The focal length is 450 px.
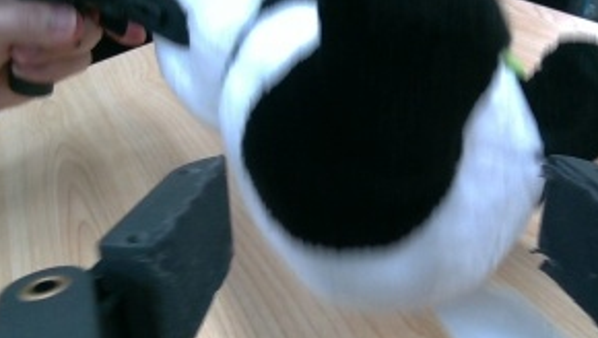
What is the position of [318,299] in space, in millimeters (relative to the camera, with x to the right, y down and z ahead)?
(11, 70, 242)

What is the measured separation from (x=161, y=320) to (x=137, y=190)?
290 mm

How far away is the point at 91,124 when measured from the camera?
429mm

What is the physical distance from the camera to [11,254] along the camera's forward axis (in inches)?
12.63

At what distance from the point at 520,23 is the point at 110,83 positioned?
42.4 centimetres

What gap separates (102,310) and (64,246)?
0.926 ft

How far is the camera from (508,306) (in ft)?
0.696

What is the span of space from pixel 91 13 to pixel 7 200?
0.630 ft

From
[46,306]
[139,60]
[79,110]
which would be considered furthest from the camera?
[139,60]

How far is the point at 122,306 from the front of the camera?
2.77 inches

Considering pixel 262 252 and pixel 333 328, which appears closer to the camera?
pixel 333 328

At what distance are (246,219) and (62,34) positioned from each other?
0.145 meters

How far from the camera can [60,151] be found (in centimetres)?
40.6

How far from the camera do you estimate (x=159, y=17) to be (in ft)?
0.744

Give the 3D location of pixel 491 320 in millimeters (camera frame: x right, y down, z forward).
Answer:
(93, 73, 209)

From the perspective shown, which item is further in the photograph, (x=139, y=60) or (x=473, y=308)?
(x=139, y=60)

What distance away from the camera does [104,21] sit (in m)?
0.263

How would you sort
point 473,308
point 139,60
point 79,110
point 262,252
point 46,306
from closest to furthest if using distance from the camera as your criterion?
point 46,306 → point 473,308 → point 262,252 → point 79,110 → point 139,60

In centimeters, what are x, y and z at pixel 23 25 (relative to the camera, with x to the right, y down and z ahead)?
(-13.7, -7.2, 23.8)

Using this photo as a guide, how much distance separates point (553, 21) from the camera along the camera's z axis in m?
0.413

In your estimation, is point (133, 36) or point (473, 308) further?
point (133, 36)

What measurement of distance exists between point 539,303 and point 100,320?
0.213 metres

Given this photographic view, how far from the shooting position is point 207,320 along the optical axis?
248 millimetres
